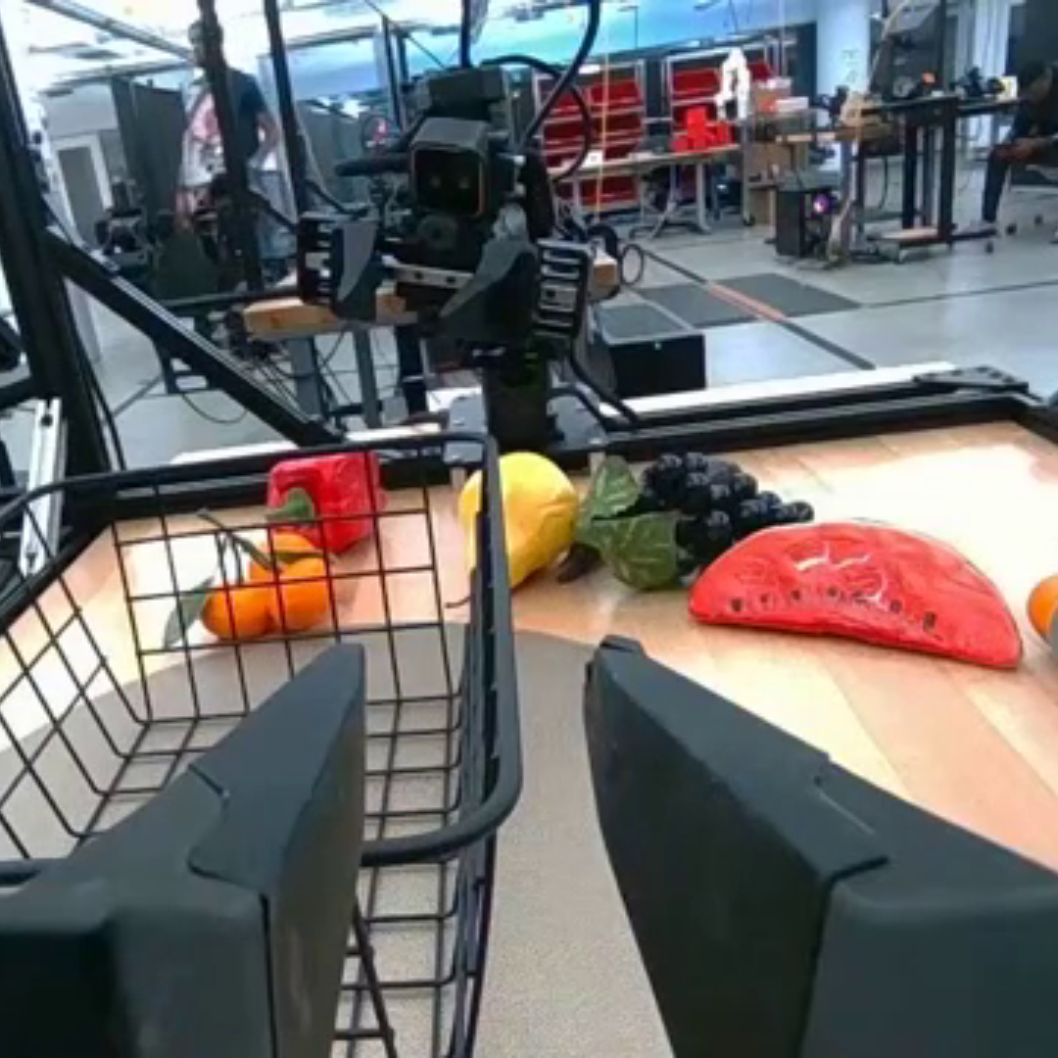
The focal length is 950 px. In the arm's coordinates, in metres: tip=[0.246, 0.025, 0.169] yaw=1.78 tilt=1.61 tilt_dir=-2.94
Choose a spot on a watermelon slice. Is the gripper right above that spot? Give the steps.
Watermelon slice: pixel (865, 583)
Where the gripper would land: below the image
Error right in the image ≈ 0.187 m
Error up in the image ≈ 0.323 m
Image right, in the arm's axes = (cos(yaw), sin(yaw)) = (cos(1.78), sin(1.78)) = (-0.208, 0.978)
Image up, in the arm's axes = (-sin(yaw), cos(yaw)) = (-0.978, -0.208)
Move = error right × image right + error up × image up = 0.187 × (-0.208, 0.978) + 0.323 × (-0.978, -0.208) = (-0.355, 0.116) m
Goal = tip + move = (0.246, 0.025) + (-0.355, 0.116) = (-0.109, 0.141) m
Length of the move = √((-0.355)² + 0.116²) = 0.373 m
Lined up (within 0.02 m)? 0.373 ≥ 0.02, so no
